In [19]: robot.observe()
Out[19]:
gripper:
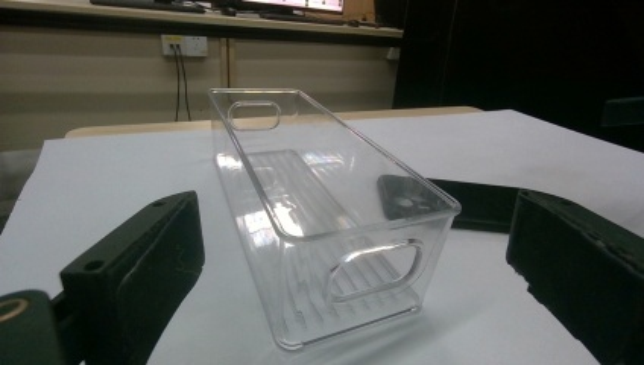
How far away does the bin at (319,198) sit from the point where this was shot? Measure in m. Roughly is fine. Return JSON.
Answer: {"estimate_m": 0.31}
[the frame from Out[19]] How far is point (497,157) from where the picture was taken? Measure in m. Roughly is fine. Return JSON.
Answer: {"estimate_m": 0.46}
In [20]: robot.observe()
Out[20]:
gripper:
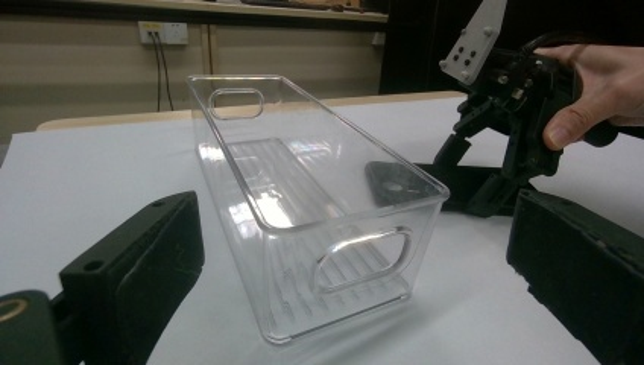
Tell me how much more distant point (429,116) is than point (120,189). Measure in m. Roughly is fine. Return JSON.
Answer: {"estimate_m": 0.24}
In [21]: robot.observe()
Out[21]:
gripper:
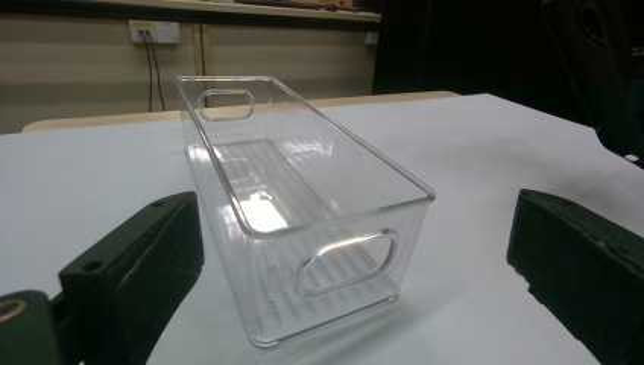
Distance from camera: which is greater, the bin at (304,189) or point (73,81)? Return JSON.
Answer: {"estimate": "point (73,81)"}
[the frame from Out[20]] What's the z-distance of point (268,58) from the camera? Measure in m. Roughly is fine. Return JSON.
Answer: {"estimate_m": 1.59}
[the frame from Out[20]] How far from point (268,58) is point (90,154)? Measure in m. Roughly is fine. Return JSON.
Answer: {"estimate_m": 1.39}
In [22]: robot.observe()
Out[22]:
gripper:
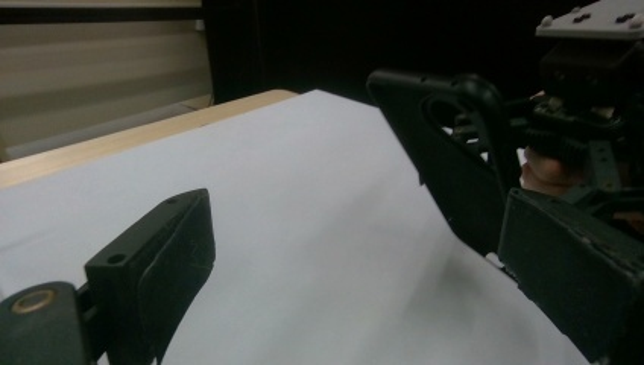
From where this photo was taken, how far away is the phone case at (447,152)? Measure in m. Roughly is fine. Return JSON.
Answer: {"estimate_m": 0.18}
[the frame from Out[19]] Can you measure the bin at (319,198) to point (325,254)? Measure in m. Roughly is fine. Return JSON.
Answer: {"estimate_m": 0.16}
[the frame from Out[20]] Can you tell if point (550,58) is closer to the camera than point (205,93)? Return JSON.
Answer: {"estimate": true}
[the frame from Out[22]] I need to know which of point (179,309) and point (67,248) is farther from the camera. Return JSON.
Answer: {"estimate": "point (67,248)"}
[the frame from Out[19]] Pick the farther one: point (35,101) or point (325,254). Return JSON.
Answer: {"estimate": "point (35,101)"}
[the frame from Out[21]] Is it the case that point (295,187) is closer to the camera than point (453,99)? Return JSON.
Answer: {"estimate": true}
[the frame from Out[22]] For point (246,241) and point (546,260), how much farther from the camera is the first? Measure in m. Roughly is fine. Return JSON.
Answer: {"estimate_m": 0.21}
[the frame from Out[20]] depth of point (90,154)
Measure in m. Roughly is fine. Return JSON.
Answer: {"estimate_m": 0.32}
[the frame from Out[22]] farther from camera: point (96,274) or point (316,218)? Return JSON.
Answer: {"estimate": "point (316,218)"}
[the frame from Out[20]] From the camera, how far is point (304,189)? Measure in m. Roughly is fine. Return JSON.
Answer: {"estimate_m": 0.30}
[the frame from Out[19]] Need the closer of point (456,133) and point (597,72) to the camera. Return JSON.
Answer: {"estimate": "point (456,133)"}
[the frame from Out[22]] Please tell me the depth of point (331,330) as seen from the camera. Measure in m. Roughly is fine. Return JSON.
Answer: {"estimate_m": 0.22}
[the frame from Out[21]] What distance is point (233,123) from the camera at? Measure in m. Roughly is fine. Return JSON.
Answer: {"estimate_m": 0.37}
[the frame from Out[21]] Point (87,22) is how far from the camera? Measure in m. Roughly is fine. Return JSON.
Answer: {"estimate_m": 1.16}
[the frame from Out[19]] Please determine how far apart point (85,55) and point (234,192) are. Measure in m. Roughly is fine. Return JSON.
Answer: {"estimate_m": 1.31}
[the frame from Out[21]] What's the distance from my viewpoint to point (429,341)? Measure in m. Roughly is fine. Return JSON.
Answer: {"estimate_m": 0.18}
